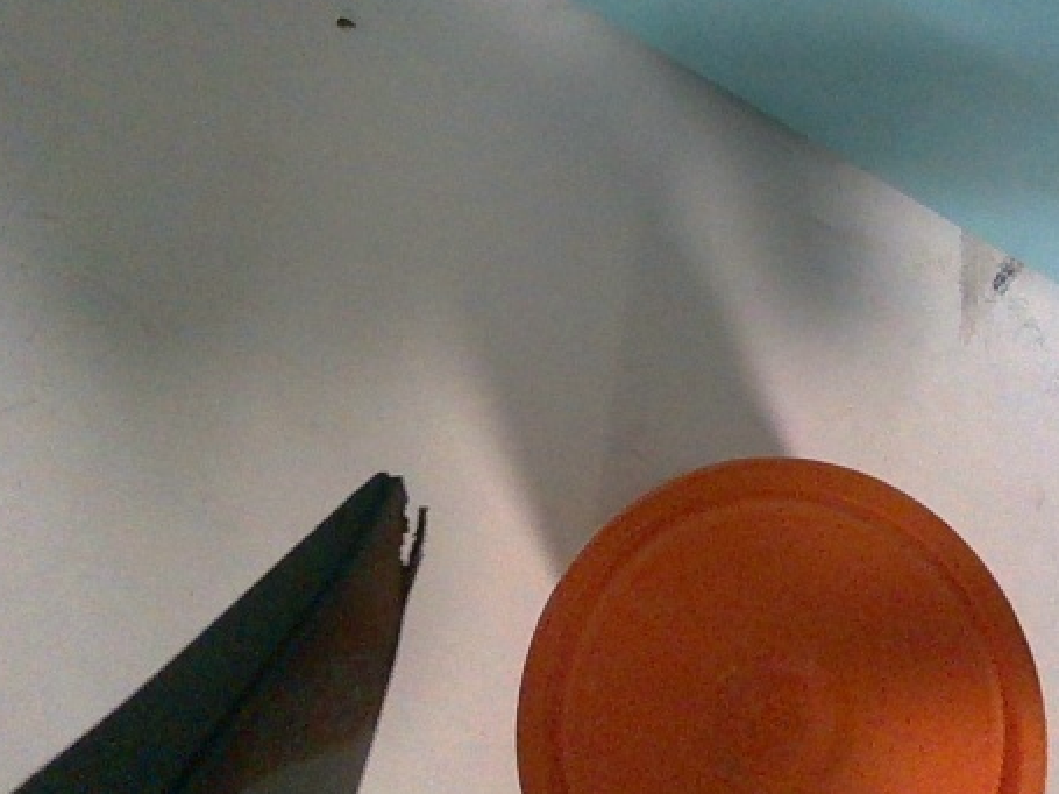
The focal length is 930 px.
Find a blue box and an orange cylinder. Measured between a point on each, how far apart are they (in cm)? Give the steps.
Blue box: pixel (941, 10), depth: about 11.2 cm
Orange cylinder: pixel (780, 648), depth: about 8.3 cm
Difference across the image: about 7.0 cm
Depth difference = 11.2 - 8.3 = 2.9 cm
Total distance = sqrt(difference across the image^2 + depth difference^2) = sqrt(7.0^2 + 2.9^2) = 7.6 cm
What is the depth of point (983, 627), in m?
0.083
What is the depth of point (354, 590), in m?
0.084
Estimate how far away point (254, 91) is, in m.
0.174
